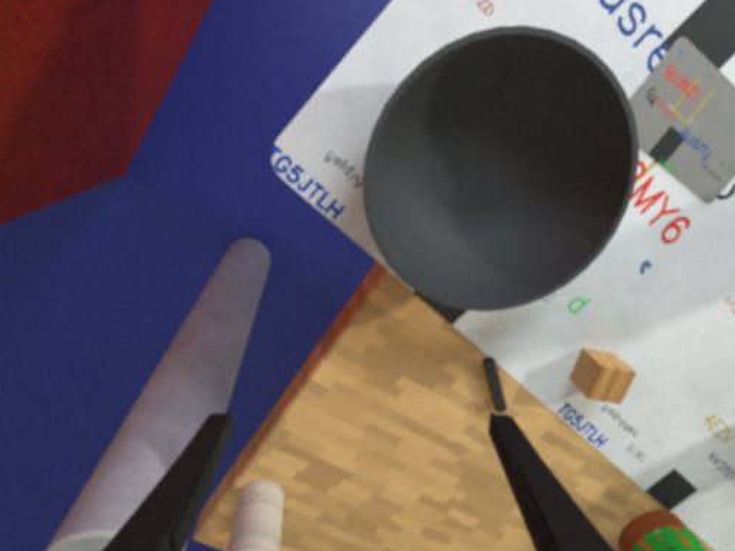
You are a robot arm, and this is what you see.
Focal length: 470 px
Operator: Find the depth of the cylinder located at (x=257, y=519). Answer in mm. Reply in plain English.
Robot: Roughly 296 mm.
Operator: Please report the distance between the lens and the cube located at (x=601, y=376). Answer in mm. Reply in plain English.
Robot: The cube located at (x=601, y=376) sits about 292 mm away.
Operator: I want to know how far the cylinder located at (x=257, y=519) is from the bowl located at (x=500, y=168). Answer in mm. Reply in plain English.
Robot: That's roughly 262 mm.
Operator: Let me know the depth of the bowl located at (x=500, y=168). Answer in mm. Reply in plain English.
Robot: Depth: 259 mm.
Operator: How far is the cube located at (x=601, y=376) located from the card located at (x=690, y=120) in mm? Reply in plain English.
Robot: About 158 mm.
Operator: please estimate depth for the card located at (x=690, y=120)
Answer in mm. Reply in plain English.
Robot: 263 mm.
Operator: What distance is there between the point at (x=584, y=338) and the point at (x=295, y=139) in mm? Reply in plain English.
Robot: approx 224 mm
